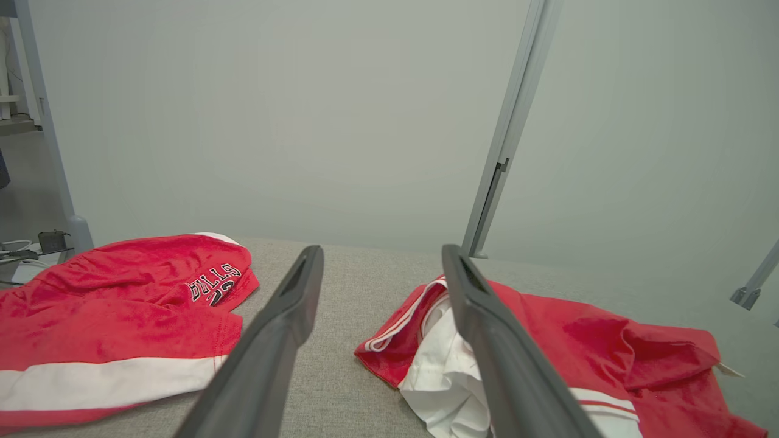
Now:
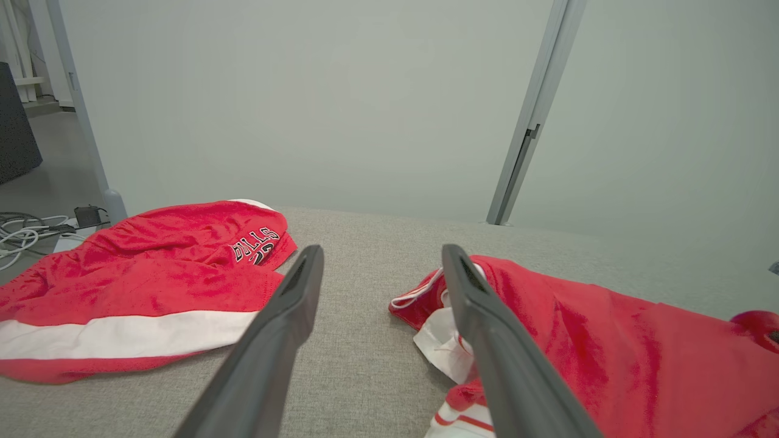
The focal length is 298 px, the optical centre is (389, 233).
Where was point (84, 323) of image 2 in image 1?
[22, 370]
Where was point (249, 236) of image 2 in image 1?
[209, 273]
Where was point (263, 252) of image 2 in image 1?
[222, 290]
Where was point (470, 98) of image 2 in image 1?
[443, 133]
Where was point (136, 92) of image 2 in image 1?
[108, 119]
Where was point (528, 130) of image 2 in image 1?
[498, 164]
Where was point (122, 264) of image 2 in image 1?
[70, 304]
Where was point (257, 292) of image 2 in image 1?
[209, 337]
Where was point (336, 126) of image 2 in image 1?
[311, 157]
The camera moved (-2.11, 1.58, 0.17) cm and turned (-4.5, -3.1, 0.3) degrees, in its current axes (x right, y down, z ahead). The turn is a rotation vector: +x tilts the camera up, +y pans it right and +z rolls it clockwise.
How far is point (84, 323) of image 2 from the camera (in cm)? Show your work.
In image 1: (22, 370)
Lens distortion: too large to triangulate
Depth ≈ 22.4 cm
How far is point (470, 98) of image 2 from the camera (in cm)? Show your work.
In image 1: (443, 133)
Lens distortion: small
Corrected for the turn = (443, 133) rotated by (4.5, 3.1, -0.3) degrees = (461, 105)
Parallax in x = 461 − 470 = -9 px, too small to triangulate
Depth ≈ 65.2 cm
